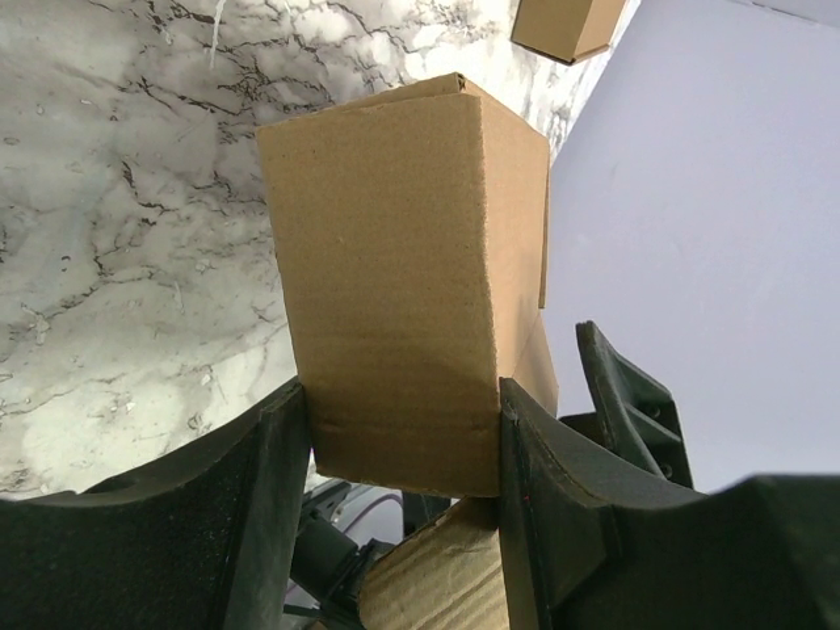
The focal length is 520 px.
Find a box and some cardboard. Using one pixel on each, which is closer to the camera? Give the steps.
Box: at (410, 190), depth ≈ 10.8 cm
Cardboard: at (567, 32), depth ≈ 35.8 cm
Compare the depths: 10.8 < 35.8
Closer: box
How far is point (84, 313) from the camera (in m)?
0.188
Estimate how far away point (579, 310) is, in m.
0.725
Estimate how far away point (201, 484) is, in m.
0.074
